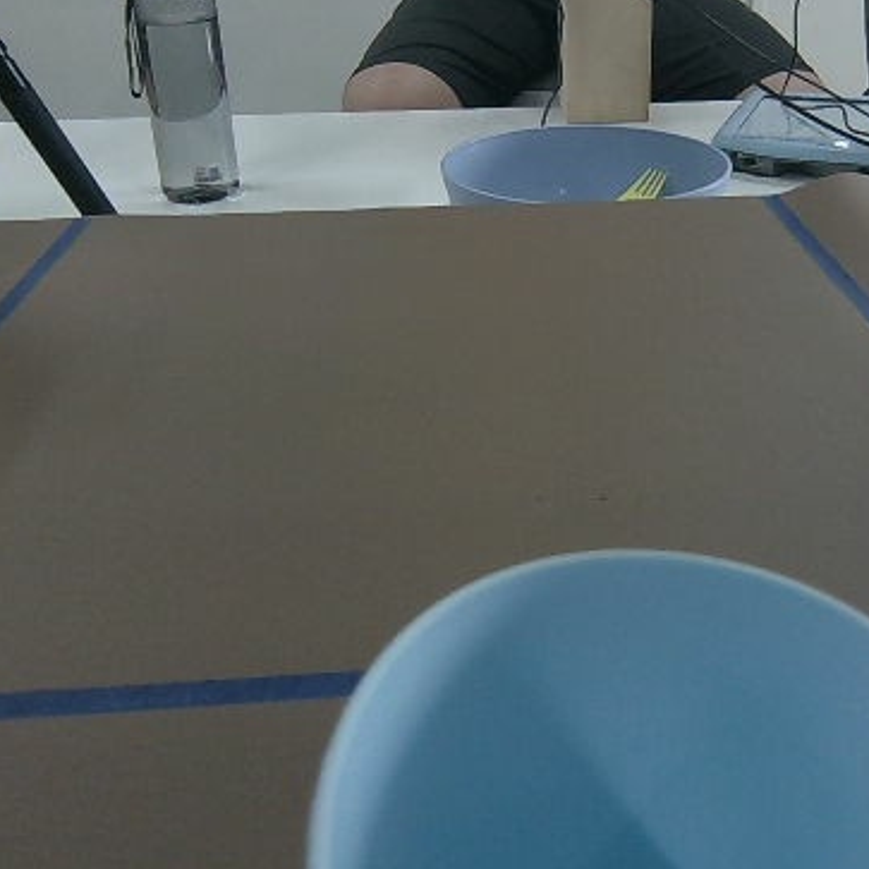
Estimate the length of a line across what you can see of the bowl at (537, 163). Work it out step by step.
True size ≈ 19.9 cm
Edge pixels: (441, 166), (728, 160)
Apparent size = √((728 - 441)² + (166 - 160)²) = 287 px
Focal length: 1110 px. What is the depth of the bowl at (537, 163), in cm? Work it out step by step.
Distance from the camera = focal length × true size / apparent size = 1110 × 19.9 / 287 = 77.0 cm
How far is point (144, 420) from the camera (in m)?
0.427
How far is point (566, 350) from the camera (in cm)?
47.9
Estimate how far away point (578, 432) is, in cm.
41.6
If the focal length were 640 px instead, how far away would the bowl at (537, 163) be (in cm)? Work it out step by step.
Distance from the camera = focal length × true size / apparent size = 640 × 19.9 / 287 = 44.4 cm
